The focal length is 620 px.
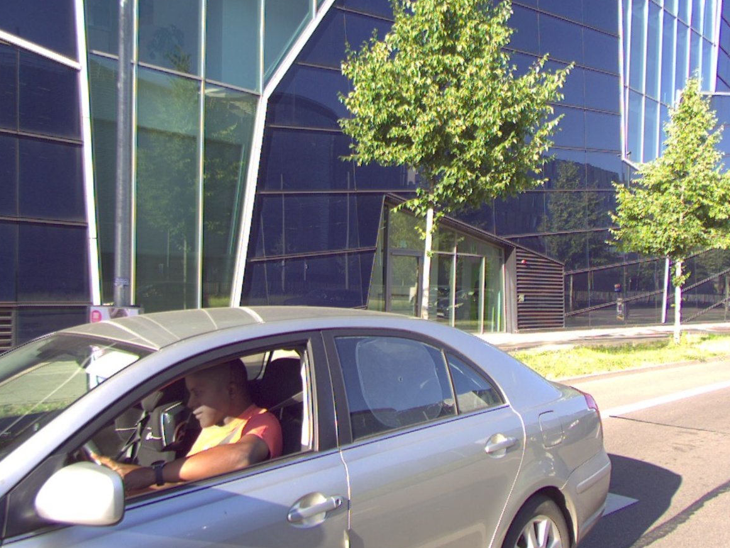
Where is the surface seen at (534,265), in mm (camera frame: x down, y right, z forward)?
(-286, 6070, 22605)

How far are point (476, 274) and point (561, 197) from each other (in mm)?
3659

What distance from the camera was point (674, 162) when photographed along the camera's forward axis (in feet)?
54.9

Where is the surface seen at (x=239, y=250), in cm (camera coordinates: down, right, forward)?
(-47, -257, 1279)

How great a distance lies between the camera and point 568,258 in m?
21.2

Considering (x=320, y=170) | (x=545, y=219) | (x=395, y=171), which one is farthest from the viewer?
(x=545, y=219)

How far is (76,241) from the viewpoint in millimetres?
10696

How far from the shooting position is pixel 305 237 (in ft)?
45.6

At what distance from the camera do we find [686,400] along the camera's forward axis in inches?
353

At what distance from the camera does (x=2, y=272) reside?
9.91 m

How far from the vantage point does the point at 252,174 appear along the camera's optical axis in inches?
512

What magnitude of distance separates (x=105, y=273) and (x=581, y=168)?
1629 centimetres

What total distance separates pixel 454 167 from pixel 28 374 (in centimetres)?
742

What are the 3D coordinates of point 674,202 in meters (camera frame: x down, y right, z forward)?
(-1.81, 8.22, 16.95)

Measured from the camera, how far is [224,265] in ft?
41.2

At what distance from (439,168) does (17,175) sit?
684 centimetres

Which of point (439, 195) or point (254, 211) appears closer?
point (439, 195)

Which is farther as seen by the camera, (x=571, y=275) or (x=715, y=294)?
(x=715, y=294)

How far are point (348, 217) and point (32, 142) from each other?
687cm

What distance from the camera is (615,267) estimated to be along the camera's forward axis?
23540 mm

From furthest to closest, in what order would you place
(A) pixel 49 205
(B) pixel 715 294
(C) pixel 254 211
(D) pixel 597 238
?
(B) pixel 715 294, (D) pixel 597 238, (C) pixel 254 211, (A) pixel 49 205

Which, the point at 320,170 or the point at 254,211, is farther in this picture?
the point at 320,170

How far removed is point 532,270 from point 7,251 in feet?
48.8
